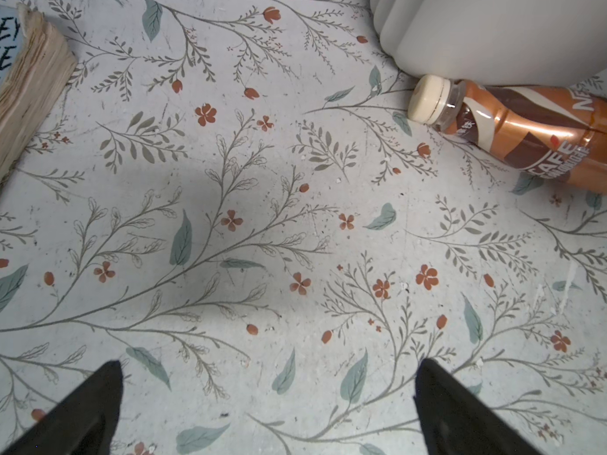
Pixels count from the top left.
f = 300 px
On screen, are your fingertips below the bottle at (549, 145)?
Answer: Yes.
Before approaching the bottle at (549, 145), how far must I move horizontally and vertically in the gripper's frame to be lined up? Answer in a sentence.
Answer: You'd move 19.8cm to the right and 3.2cm up.
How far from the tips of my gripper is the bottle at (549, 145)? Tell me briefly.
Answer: 24.3cm, roughly.
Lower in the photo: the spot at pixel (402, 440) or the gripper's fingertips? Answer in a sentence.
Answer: In the photo, the spot at pixel (402, 440) appears lower than the gripper's fingertips.
